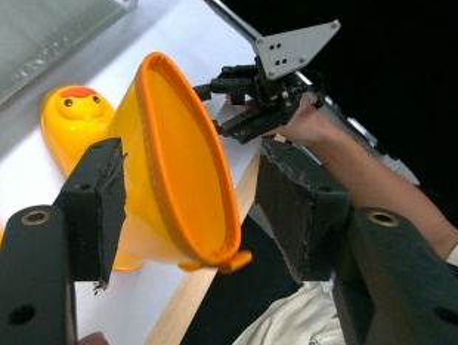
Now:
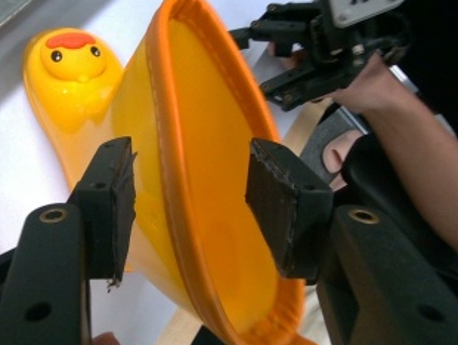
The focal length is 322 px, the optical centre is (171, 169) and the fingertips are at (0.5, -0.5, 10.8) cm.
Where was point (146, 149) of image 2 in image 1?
[137, 158]
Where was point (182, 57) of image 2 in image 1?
[159, 93]
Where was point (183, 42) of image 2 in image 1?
[158, 83]
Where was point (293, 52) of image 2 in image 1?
[245, 102]
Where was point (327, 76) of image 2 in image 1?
[269, 115]
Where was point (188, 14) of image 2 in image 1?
[160, 66]
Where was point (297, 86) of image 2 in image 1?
[248, 124]
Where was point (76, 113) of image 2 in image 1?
[81, 143]
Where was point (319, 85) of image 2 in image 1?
[265, 122]
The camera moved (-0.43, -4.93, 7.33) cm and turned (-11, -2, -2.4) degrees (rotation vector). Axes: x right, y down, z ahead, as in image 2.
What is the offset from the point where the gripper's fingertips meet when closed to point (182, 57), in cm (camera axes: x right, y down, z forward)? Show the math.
Match in image 1: (159, 93)
Lens distortion: small
With the camera's turn undone = (159, 93) rotated by (11, 2, 2.4) degrees = (175, 24)
Disparity in y = 24 − 57 = -33 px
Pixels from centre = 24 − 169 = -145 px
Depth = (focal length × move down − pixels from centre × move ahead) ÷ disparity = (322 × (-4.93) − (-145) × 7.33) ÷ (-33) = (-1587.46 − (-1062.85)) ÷ (-33) = -524.61 ÷ (-33) = 15.9 cm
Right of the camera = (x − centre x) × depth ÷ focal length = (182 − 171) × 15.9 ÷ 322 = 0.5 cm
Down from the camera = (y − centre y) × depth ÷ focal length = (57 − 169) × 15.9 ÷ 322 = -5.5 cm
From the fingertips = (right, down, depth) − fingertips = (0.5, -5.5, 15.9) − (0.5, -0.5, 10.8) = (0.0, -5.0, 5.1) cm
Would closing now pinch that exact spot? no
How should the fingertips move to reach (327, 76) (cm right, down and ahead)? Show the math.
Match in image 1: (269, 115)
Lens distortion: small
With the camera's turn undone = (269, 115) rotated by (11, 2, 2.4) degrees = (291, 52)
Disparity in x = 291 − 327 = -36 px
Pixels from centre = 291 − 171 = 120 px
Depth = (focal length × move right − pixels from centre × move ahead) ÷ disparity = (322 × (-0.43) − 120 × 7.33) ÷ (-36) = (-138.46 − 879.6) ÷ (-36) = -1018.06 ÷ (-36) = 28.3 cm
Right of the camera = (x − centre x) × depth ÷ focal length = (327 − 171) × 28.3 ÷ 322 = 13.7 cm
Down from the camera = (y − centre y) × depth ÷ focal length = (76 − 169) × 28.3 ÷ 322 = -8.2 cm
From the fingertips = (right, down, depth) − fingertips = (13.7, -8.2, 28.3) − (0.5, -0.5, 10.8) = (13.2, -7.7, 17.5) cm
Would closing now pinch that exact spot? no
